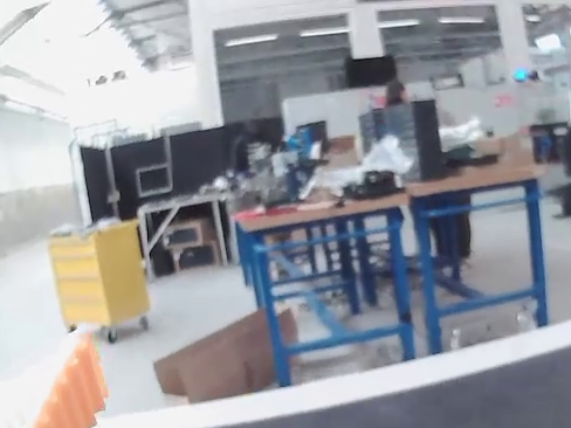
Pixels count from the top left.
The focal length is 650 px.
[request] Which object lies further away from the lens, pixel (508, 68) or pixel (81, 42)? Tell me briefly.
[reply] Pixel (81, 42) is farther.
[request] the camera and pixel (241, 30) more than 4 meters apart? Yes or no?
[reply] yes
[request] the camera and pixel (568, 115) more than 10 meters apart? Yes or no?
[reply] no
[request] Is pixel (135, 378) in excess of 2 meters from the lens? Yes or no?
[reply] yes
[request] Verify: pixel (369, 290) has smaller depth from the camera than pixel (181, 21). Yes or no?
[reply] yes
